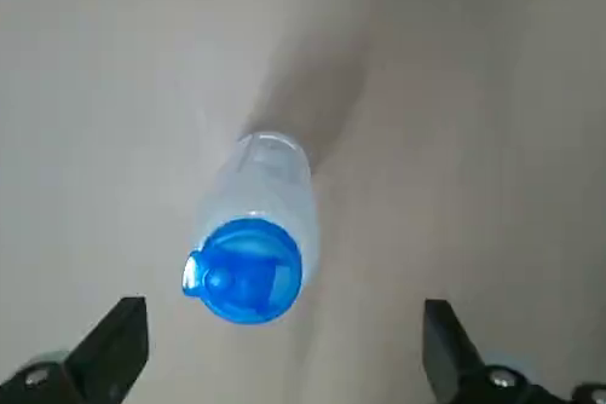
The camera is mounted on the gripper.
Would you say the blue cap is less than 5 cm from the gripper's fingertips? No
